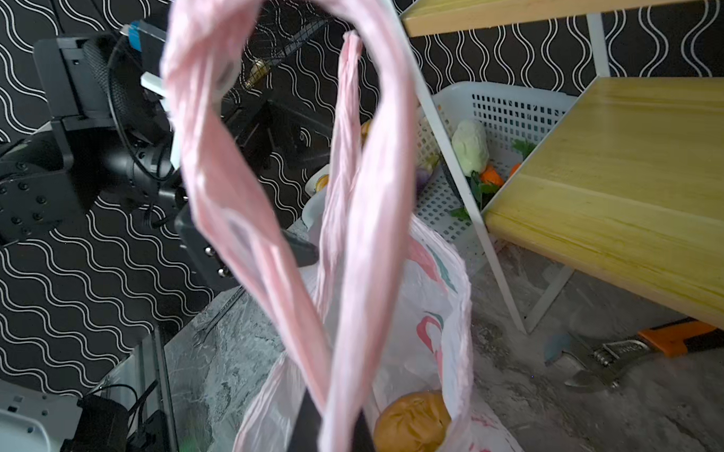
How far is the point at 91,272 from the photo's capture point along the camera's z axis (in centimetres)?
60.9

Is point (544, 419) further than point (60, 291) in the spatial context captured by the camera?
No

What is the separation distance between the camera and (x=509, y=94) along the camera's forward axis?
0.520 metres

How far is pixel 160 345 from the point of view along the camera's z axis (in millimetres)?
677

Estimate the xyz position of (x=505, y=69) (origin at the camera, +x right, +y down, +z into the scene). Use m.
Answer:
(0.248, -0.259, 0.621)

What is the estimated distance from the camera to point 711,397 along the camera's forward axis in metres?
0.320

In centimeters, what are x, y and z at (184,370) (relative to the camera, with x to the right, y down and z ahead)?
(-30.4, 22.8, 60.5)

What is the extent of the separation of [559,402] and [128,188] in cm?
41.3

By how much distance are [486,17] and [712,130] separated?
0.704ft

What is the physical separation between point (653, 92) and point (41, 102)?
763mm

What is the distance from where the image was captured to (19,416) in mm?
352

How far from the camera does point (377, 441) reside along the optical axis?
35.7 cm

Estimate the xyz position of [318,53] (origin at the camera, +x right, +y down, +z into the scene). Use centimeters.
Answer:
(-9.7, -35.2, 73.3)

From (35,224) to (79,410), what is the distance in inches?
10.41

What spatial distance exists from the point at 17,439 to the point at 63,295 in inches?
12.41

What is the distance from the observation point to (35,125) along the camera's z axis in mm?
491

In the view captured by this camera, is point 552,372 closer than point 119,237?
Yes

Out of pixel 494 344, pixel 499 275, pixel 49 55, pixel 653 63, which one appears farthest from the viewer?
pixel 653 63

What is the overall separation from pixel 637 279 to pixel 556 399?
6.86 inches

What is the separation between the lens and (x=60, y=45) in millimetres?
209

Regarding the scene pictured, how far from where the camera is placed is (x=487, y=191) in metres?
0.496

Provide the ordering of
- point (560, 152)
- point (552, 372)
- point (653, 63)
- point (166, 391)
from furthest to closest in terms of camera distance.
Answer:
point (166, 391) > point (653, 63) > point (552, 372) > point (560, 152)

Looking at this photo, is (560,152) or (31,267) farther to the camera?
(31,267)
